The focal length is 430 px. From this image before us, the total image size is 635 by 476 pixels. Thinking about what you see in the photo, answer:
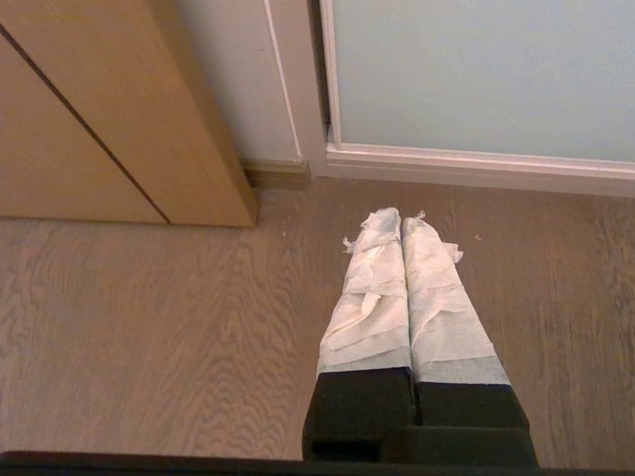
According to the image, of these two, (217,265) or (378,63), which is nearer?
(378,63)

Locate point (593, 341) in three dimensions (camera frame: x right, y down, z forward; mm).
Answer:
(441, 165, 643)

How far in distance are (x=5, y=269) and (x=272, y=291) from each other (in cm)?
47.0

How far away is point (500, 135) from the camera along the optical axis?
0.688m

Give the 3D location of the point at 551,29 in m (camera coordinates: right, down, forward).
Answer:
(0.286, -0.256, 0.501)

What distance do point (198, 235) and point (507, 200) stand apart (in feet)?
1.847

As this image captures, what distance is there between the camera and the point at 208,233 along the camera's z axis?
78.1cm

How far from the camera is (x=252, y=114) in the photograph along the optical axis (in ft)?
2.176

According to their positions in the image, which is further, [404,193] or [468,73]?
[404,193]

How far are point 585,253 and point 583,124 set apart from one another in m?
0.222

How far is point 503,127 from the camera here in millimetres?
669

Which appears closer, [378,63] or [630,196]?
[378,63]

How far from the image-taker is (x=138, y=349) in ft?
2.315

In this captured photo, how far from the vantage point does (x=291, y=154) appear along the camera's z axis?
0.749 meters

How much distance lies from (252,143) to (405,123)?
255 millimetres

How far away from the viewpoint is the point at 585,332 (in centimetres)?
65.0

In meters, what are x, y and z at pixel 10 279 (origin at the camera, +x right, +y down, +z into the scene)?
(-0.522, 0.072, 0.777)

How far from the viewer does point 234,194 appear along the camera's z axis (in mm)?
662

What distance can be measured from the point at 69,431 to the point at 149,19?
593mm

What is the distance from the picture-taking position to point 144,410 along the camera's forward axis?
0.665m

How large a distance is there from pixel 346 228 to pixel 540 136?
360 mm
